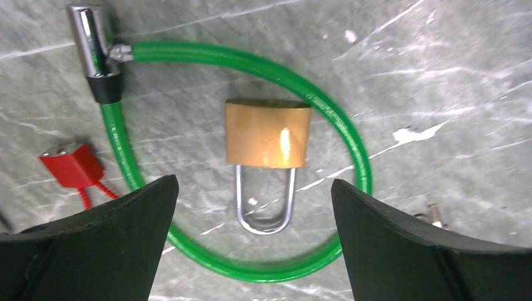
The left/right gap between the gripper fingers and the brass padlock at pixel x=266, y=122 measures 0.007 m right.
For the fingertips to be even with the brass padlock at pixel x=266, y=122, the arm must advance 0.045 m.
